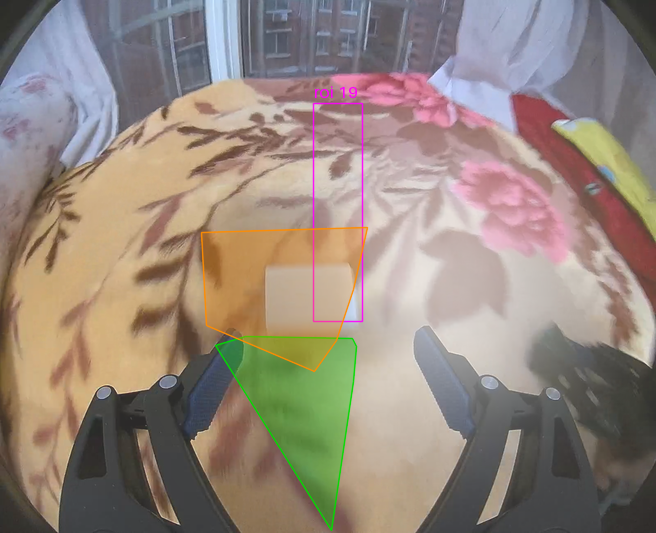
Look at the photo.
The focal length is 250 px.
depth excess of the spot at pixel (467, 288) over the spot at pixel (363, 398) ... 4.7 cm
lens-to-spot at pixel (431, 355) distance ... 9.2 cm
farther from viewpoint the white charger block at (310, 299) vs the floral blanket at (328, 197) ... the floral blanket
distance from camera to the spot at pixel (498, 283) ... 18.2 cm
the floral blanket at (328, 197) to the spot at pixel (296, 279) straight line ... 9.4 cm
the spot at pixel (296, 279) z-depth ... 14.5 cm
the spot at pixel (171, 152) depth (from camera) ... 24.0 cm
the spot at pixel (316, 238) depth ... 18.2 cm
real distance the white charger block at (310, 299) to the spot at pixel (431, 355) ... 7.3 cm
